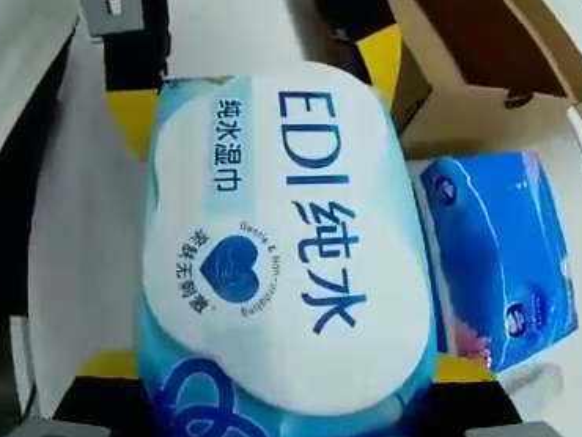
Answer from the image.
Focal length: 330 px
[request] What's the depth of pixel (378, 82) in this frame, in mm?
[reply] roughly 124 mm
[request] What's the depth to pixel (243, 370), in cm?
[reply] roughly 6.9 cm
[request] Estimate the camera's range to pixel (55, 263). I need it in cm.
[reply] roughly 19.0 cm
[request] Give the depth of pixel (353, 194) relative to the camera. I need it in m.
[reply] roughly 0.089 m
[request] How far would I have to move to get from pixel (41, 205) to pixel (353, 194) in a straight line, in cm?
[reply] roughly 23.4 cm
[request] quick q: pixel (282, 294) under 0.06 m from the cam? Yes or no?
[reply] no
